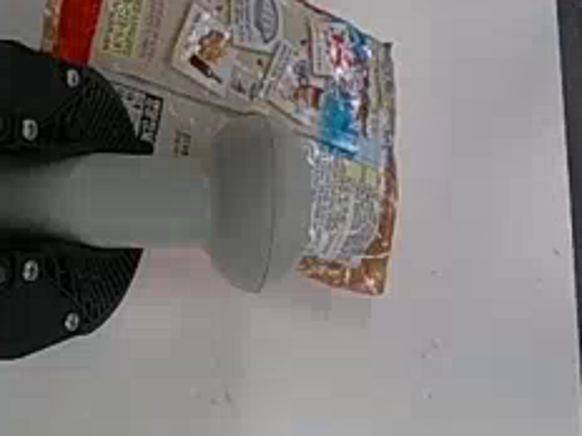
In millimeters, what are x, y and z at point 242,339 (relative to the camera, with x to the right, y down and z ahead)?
(-27, 67, 306)

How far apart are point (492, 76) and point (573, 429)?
0.334 m

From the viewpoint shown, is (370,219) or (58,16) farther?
(370,219)

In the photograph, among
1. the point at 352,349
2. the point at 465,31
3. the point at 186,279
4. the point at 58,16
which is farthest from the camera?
the point at 465,31

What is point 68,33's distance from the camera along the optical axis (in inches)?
9.64

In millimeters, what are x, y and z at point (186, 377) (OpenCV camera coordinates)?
(-53, 81, 283)

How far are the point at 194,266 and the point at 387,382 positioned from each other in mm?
158

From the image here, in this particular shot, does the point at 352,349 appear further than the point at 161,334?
Yes

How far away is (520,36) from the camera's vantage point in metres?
0.557

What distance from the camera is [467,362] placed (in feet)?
1.363

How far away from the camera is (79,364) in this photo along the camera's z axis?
0.254 metres

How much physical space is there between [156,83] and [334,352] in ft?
0.637

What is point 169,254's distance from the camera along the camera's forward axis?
289 mm

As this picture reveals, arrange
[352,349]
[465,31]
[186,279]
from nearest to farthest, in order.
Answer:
1. [186,279]
2. [352,349]
3. [465,31]

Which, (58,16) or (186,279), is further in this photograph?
(186,279)

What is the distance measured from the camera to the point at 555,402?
0.477 metres

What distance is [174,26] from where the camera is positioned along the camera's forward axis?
0.852 ft

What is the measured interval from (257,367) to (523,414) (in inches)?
10.33

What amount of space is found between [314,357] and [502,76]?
1.144ft

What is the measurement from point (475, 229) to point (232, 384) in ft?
0.831

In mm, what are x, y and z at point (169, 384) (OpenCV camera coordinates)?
(-60, 83, 277)

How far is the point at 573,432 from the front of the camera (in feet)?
1.599

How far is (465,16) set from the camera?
501mm
